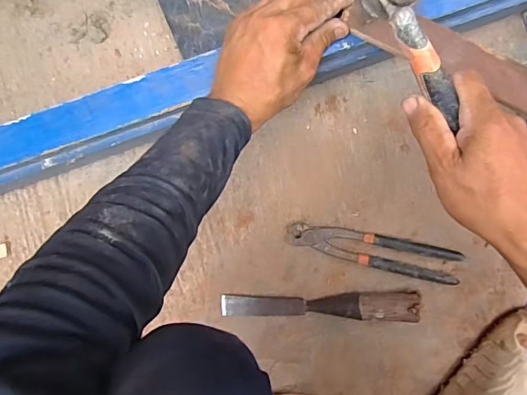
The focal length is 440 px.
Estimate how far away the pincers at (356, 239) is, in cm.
56.4
